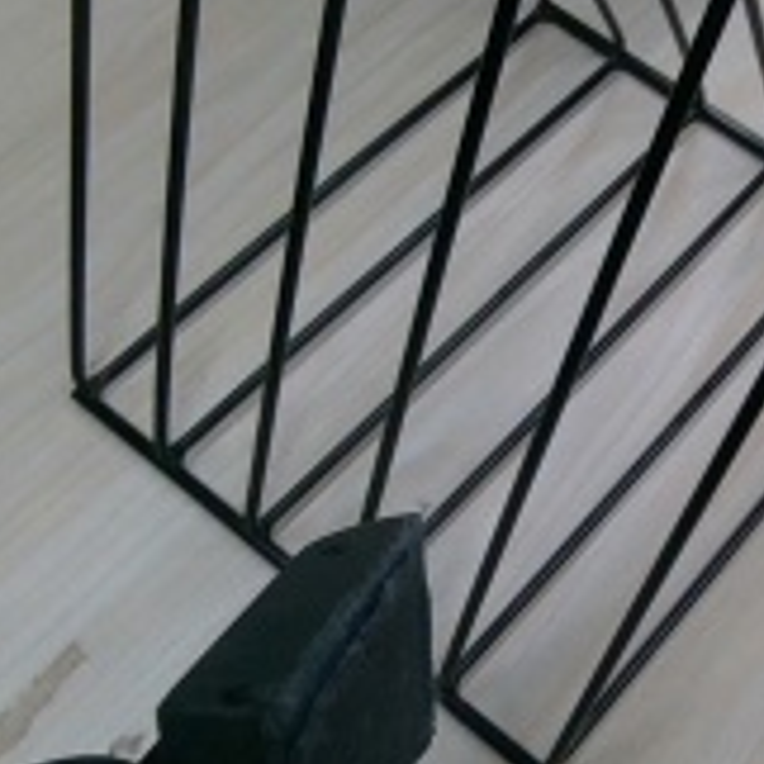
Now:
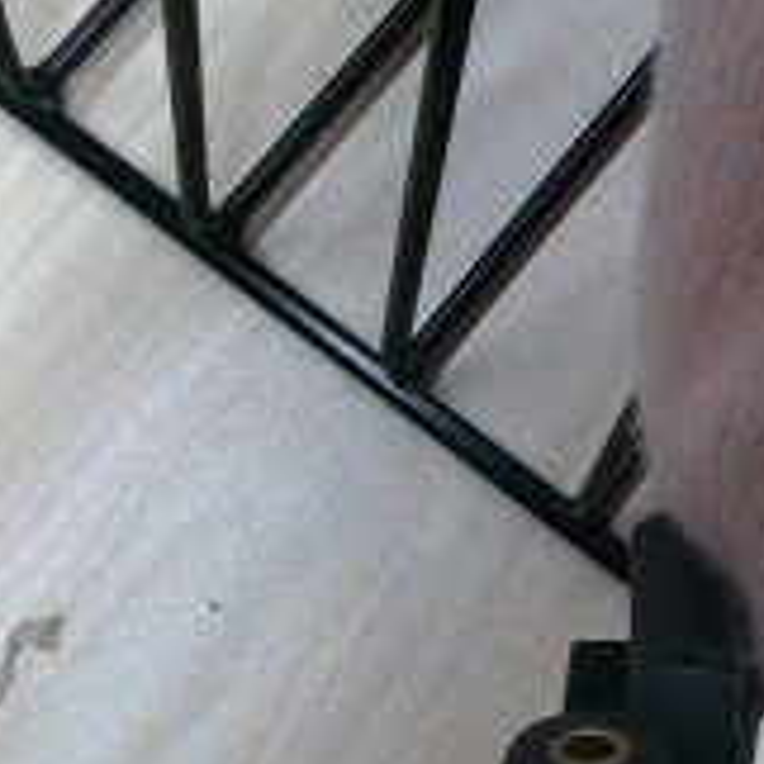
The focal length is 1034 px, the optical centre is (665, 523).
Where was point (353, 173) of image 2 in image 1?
[337, 499]
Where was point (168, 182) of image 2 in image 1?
[236, 504]
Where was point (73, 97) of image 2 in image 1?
[189, 455]
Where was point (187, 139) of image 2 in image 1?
[254, 479]
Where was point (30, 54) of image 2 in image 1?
[167, 433]
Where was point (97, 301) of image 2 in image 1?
[187, 562]
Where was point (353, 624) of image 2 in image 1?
hidden
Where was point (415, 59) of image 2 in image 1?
[376, 441]
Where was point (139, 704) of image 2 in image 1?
out of view
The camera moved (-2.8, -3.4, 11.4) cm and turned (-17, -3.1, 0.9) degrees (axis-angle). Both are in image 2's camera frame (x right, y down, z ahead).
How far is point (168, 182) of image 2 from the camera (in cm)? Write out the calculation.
In image 1: (236, 504)
Lens distortion: small
With the camera's turn undone = (236, 504) rotated by (17, 3.1, -0.9) degrees = (278, 197)
Disparity in x = 278 − 168 = 110 px
Pixels from centre = 278 − 665 = -387 px
Depth = (focal length × move right − pixels from centre × move ahead) / disparity = (1034 × (-2.8) − (-387) × 11.4) / 110 = (-2895.2 − (-4411.8)) / 110 = 1516.6 / 110 = 13.8 cm
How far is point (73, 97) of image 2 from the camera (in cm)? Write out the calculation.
In image 1: (189, 455)
Lens distortion: small
With the camera's turn undone = (189, 455) rotated by (17, 3.1, -0.9) degrees = (224, 144)
Disparity in x = 224 − 73 = 151 px
Pixels from centre = 224 − 665 = -441 px
Depth = (focal length × move right − pixels from centre × move ahead) / disparity = (1034 × (-2.8) − (-441) × 11.4) / 151 = (-2895.2 − (-5027.4)) / 151 = 2132.2 / 151 = 14.1 cm
